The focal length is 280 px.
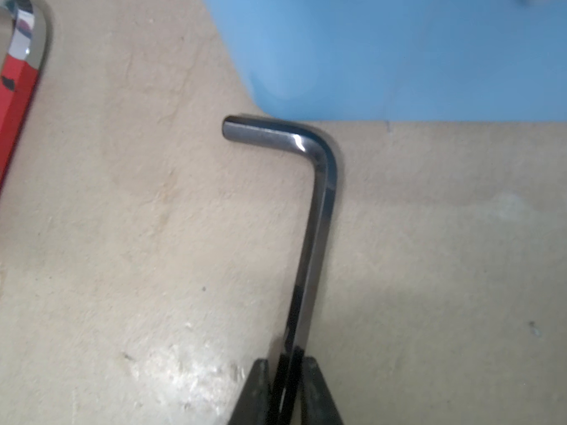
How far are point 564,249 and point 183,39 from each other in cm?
15.8

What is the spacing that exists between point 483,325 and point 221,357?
0.298ft

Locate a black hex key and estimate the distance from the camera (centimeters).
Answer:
[316, 232], 10.0 centimeters

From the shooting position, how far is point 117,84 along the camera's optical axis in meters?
0.121

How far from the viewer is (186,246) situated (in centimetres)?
10.9

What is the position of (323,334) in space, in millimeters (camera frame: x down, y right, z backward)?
(40, 14, -98)

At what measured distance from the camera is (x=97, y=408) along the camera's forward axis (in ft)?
0.346

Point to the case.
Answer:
[453, 45]

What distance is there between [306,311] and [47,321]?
0.338ft

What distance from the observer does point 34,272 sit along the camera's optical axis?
115mm

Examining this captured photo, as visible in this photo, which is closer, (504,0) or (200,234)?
(504,0)

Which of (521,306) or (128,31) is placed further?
(128,31)

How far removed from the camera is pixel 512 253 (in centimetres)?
9.4

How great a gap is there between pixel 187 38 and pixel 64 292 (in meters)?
0.109

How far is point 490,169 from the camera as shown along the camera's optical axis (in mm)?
98

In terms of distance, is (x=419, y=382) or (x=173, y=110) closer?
(x=419, y=382)

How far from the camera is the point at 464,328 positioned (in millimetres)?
93

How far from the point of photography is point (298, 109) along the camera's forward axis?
0.310 ft

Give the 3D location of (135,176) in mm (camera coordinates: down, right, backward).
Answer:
(-14, -60, -115)
